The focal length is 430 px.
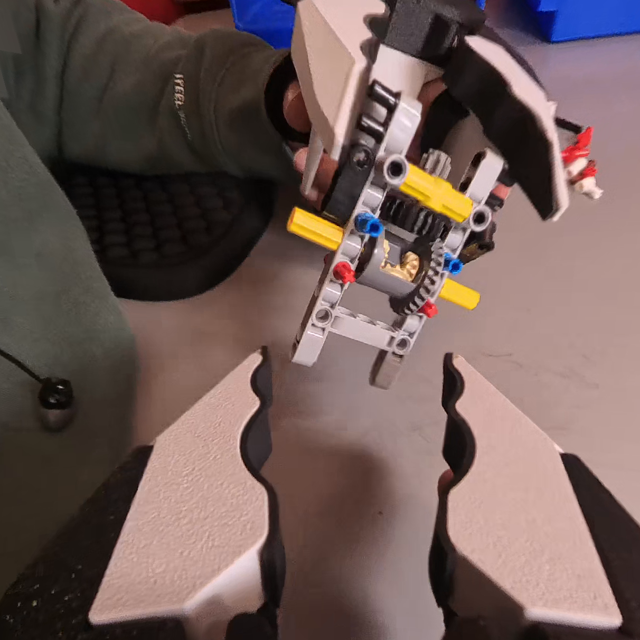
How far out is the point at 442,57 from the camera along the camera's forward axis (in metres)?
0.202

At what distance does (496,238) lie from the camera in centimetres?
26.3

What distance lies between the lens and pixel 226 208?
29.8 cm

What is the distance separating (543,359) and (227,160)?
0.235 meters

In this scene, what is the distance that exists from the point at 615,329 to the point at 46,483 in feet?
0.860

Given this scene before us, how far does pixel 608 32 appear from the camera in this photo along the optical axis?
1.375 feet

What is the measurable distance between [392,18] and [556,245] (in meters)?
0.145

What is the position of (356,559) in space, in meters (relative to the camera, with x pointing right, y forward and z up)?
(0.014, 0.151, -0.094)

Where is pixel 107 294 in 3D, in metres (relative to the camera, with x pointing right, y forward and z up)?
(-0.110, 0.243, 0.009)

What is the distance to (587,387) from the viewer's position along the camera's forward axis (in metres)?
0.183

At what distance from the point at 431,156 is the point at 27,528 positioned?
186mm

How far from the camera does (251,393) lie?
0.360 ft

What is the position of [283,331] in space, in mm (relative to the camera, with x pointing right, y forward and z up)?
(-19, 241, -9)

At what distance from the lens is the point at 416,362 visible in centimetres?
21.0

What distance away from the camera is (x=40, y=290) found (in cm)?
20.9

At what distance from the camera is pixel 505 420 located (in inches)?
3.66
